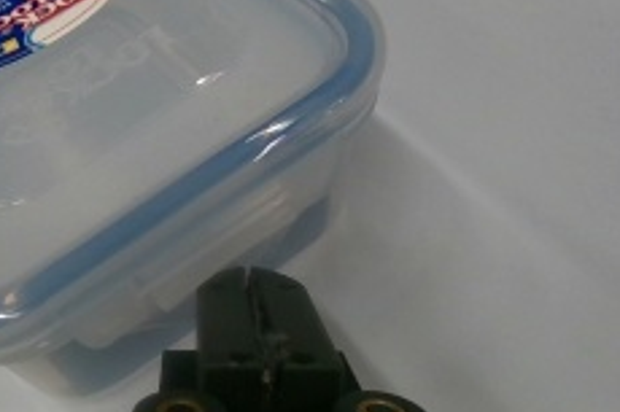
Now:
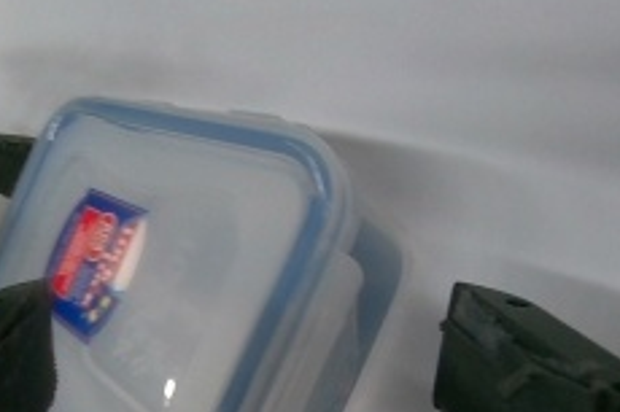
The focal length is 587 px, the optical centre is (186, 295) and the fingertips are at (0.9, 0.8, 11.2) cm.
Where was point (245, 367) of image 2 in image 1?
[162, 199]
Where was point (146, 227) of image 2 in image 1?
out of view
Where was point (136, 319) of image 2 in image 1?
[42, 82]
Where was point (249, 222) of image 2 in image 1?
[249, 54]
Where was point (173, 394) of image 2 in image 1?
[48, 186]
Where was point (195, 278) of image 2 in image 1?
[150, 76]
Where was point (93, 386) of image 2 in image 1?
out of view
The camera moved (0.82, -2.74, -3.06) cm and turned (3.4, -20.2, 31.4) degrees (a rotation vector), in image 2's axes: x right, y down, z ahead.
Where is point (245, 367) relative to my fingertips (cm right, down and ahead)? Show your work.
In image 1: (162, 199)
Lens distortion: small
Without the rotation = (162, 199) rotated by (-3.4, 20.2, -31.4) degrees = (324, 201)
Shift in y = 201 - 367 = -166 px
Pixels from centre = 201 - 295 = -94 px
Depth = (focal length * move down - pixels from centre * move ahead) / shift = (587 * (-2.74) - (-94) * (-3.06)) / (-166) = (-1608.38 - 287.64) / (-166) = -1896.02 / (-166) = 11.4 cm
Right of the camera = (x - centre x) * depth / focal length = (245 - 186) * 11.4 / 587 = 1.1 cm
Down from the camera = (y - centre y) * depth / focal length = (367 - 295) * 11.4 / 587 = 1.4 cm
Offset = (right, down, depth) - fingertips = (1.1, 1.4, 11.4) - (0.9, 0.8, 11.2) = (0.2, 0.6, 0.2) cm
Would closing now pinch that exact spot? yes
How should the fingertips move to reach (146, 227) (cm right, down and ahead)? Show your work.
In image 1: out of view, so can't triangulate
Depth by eye ~ 14.3 cm
Right of the camera = (x - centre x) * depth / focal length = (146 - 186) * 14.3 / 587 = -1.0 cm
Down from the camera = (y - centre y) * depth / focal length = (227 - 295) * 14.3 / 587 = -1.7 cm
Offset = (right, down, depth) - fingertips = (-1.0, -1.7, 14.3) - (0.9, 0.8, 11.2) = (-1.9, -2.5, 3.1) cm
Would closing now pinch that exact spot? no
